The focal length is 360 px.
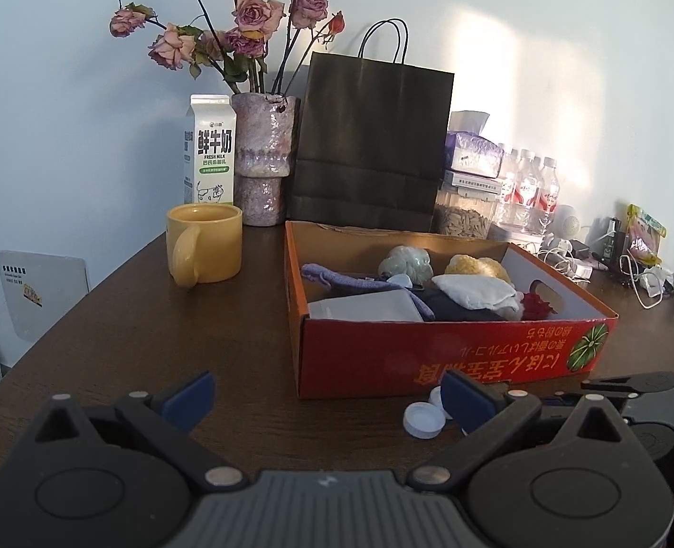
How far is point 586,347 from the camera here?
0.944 feet

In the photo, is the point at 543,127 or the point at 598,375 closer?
the point at 598,375

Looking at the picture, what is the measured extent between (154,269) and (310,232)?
209 mm

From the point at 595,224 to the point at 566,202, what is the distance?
0.129 meters

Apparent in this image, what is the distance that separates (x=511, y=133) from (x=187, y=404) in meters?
0.799

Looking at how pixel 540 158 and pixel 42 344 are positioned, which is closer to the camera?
pixel 42 344

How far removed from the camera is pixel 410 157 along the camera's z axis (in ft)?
1.930

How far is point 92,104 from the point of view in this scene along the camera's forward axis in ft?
2.039

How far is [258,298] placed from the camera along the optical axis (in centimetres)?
38.4

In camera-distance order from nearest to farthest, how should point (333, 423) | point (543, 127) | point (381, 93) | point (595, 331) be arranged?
point (333, 423)
point (595, 331)
point (381, 93)
point (543, 127)

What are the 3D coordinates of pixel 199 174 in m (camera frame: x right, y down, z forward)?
(-0.221, -0.162, 0.526)

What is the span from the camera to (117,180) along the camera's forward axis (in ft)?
2.282

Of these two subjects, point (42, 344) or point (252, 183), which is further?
point (252, 183)

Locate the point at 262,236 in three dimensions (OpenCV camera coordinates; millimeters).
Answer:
(-124, -63, 582)

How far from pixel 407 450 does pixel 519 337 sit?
5.01 inches

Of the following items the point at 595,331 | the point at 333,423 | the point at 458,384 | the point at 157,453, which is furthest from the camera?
the point at 595,331

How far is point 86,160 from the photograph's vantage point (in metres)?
0.672

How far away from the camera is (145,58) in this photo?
594mm

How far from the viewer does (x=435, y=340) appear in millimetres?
239

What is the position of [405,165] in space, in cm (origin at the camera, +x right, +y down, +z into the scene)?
(12.0, -19.0, 59.4)

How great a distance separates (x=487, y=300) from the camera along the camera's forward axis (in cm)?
29.4

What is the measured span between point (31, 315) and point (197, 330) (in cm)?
99.4

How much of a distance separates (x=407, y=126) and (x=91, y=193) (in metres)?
0.740
